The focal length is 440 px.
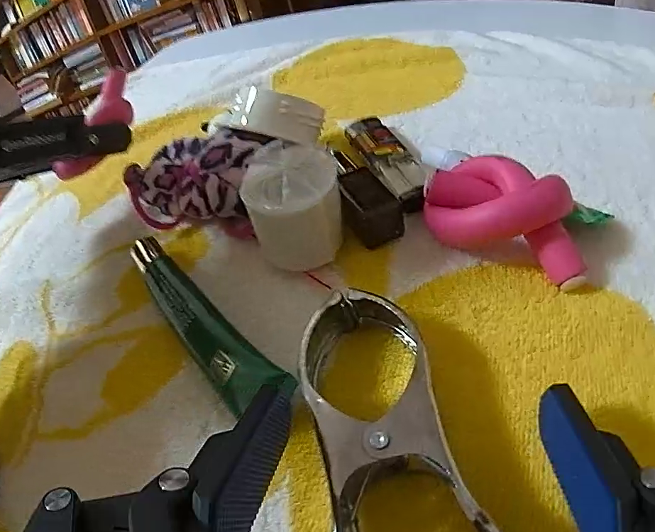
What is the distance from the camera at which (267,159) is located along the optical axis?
17.1cm

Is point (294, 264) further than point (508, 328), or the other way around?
point (294, 264)

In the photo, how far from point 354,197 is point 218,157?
0.07 m

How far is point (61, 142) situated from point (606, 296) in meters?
0.24

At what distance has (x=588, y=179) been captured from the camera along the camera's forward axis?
0.18 metres

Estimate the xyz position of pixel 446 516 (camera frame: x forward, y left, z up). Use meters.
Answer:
(0.109, -0.032, -0.074)

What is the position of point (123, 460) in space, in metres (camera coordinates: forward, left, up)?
(0.147, 0.085, -0.074)

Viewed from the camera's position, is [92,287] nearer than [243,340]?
No

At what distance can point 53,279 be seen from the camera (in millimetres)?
241

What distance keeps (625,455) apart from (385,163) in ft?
0.57

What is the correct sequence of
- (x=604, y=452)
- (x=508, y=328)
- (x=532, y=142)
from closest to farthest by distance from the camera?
1. (x=604, y=452)
2. (x=508, y=328)
3. (x=532, y=142)

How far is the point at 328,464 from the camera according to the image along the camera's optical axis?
0.367 ft

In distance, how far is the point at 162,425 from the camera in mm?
155

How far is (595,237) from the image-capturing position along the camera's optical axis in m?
0.16

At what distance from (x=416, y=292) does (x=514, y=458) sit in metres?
0.07

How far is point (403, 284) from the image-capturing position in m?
0.17

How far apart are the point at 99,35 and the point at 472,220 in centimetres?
202.4

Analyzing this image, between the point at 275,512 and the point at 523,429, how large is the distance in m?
0.08

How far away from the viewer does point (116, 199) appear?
0.918 ft

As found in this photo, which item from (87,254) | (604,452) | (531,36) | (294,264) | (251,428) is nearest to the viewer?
(604,452)

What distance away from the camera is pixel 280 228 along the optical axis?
0.535 ft

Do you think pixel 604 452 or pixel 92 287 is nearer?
pixel 604 452

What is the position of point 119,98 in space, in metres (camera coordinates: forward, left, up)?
(0.243, 0.138, 0.106)
